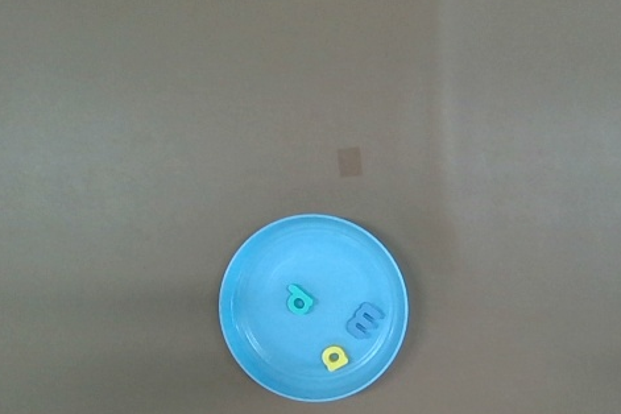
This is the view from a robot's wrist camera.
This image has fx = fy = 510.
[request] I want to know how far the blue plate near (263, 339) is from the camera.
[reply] The blue plate near (263, 339) sits 55.3 cm from the camera.
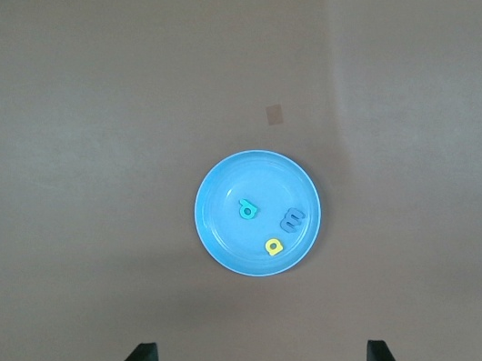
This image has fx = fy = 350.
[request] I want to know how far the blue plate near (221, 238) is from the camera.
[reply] The blue plate near (221, 238) sits 57.0 cm from the camera.
